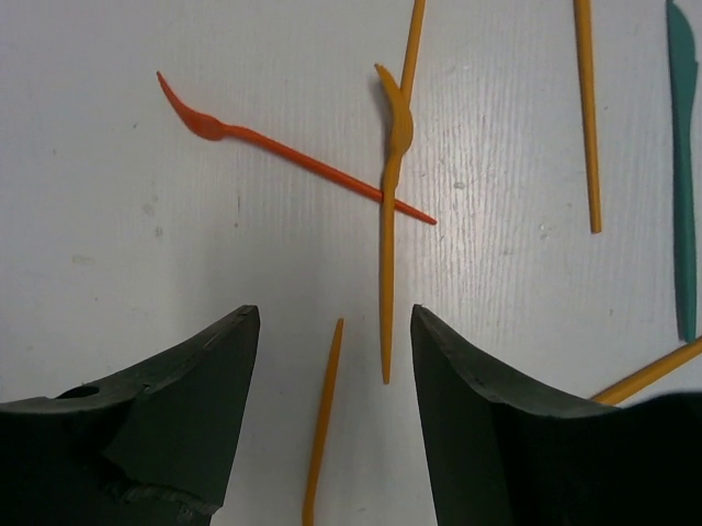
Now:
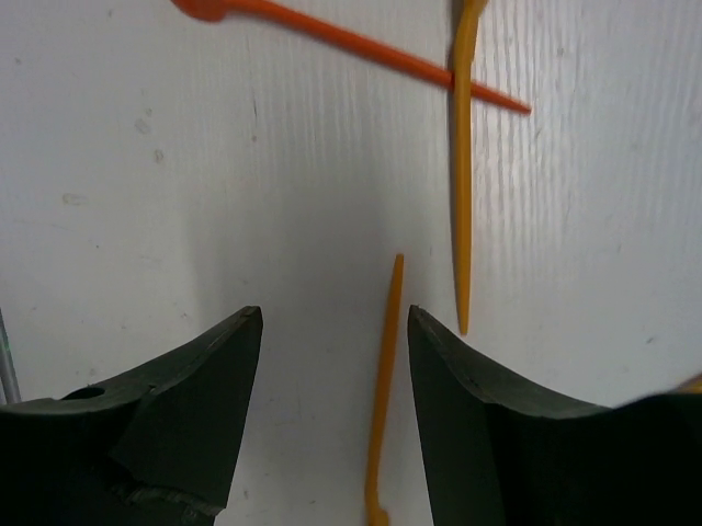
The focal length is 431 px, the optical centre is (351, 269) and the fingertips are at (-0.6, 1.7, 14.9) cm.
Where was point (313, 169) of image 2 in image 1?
[279, 250]
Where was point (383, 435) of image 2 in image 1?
[321, 466]
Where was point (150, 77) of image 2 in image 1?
[160, 174]
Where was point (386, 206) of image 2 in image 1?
[331, 282]
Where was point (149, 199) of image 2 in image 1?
[147, 265]
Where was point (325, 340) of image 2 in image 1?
[278, 384]
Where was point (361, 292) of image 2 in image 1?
[309, 347]
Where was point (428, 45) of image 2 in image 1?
[367, 173]
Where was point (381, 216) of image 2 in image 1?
[327, 289]
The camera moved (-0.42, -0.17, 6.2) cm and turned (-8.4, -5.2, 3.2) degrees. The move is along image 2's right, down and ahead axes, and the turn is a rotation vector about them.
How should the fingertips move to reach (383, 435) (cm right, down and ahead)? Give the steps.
In image 1: (321, 466)
Lens distortion: small
With the camera's turn undone = (321, 466) rotated by (8.4, 5.2, -3.2) degrees = (370, 394)
Parallax in y = 394 − 435 = -41 px
Pixels from centre = 394 − 269 = 125 px
Depth = (focal length × move down − pixels from centre × move ahead) / parallax = (431 × (-0.17) − 125 × 6.2) / (-41) = (-73.27 − 775) / (-41) = -848.27 / (-41) = 20.7 cm
Right of the camera = (x − centre x) × depth / focal length = (383 − 351) × 20.7 / 431 = 1.5 cm
Down from the camera = (y − centre y) × depth / focal length = (435 − 269) × 20.7 / 431 = 8.0 cm
From the fingertips = (right, down, depth) − fingertips = (1.5, 8.0, 20.7) − (-0.6, 1.7, 14.9) = (2.1, 6.3, 5.8) cm
Is that point where the fingertips would close? no
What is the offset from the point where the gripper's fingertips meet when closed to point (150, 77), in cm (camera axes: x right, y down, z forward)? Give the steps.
In image 1: (160, 174)
Lens distortion: small
With the camera's turn undone = (160, 174) rotated by (8.4, 5.2, -3.2) degrees = (192, 120)
Parallax in y = 120 − 77 = 43 px
Pixels from centre = 120 − 269 = -149 px
Depth = (focal length × move down − pixels from centre × move ahead) / parallax = (431 × (-0.17) − (-149) × 6.2) / 43 = (-73.27 − (-923.8)) / 43 = 850.53 / 43 = 19.8 cm
Right of the camera ≈ -9.3 cm
Down from the camera ≈ -9.0 cm
From the fingertips = (right, down, depth) − fingertips = (-9.3, -9.0, 19.8) − (-0.6, 1.7, 14.9) = (-8.7, -10.7, 4.9) cm
Is that point where the fingertips would close? no
